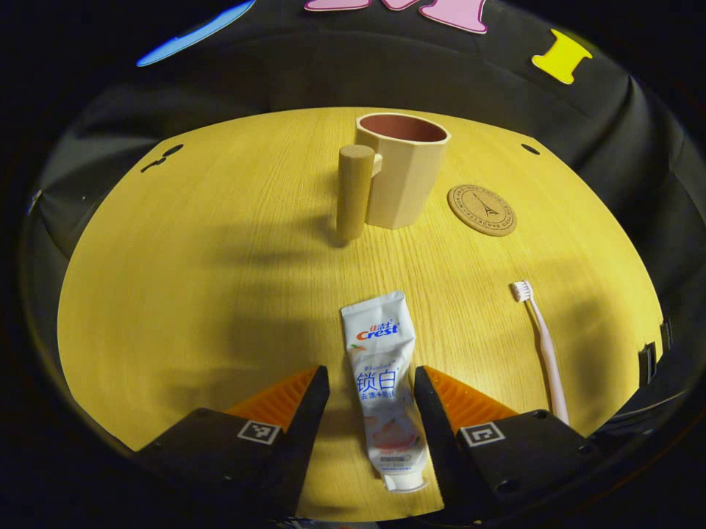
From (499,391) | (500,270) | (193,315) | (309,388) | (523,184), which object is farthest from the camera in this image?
(523,184)

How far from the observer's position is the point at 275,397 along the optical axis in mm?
97

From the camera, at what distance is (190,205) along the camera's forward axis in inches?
9.50

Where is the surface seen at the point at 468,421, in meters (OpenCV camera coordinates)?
(0.047, 0.076, 0.069)

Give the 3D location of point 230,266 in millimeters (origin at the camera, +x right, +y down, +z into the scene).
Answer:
(-110, 1, 192)

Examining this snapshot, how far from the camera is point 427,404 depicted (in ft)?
0.322

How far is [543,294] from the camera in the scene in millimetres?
178

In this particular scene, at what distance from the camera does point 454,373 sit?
14.3 cm

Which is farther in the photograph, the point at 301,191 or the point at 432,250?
the point at 301,191

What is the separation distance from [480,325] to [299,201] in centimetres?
22.0

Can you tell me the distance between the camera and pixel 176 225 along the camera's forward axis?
0.223 m

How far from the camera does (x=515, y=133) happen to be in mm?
452

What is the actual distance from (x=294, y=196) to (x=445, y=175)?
0.196 m

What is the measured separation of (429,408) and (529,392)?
0.119 metres

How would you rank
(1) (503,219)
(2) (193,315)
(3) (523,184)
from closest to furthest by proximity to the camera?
(2) (193,315)
(1) (503,219)
(3) (523,184)

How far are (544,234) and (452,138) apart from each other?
27.2 cm

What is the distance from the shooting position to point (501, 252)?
20.7 cm

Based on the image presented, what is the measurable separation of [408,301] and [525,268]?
138 mm

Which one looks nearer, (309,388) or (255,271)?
(309,388)

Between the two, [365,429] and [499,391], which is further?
[499,391]

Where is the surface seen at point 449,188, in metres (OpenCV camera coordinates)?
(0.118, -0.109, 0.262)

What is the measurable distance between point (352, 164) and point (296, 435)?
16.6cm

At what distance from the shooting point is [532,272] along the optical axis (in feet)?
0.632
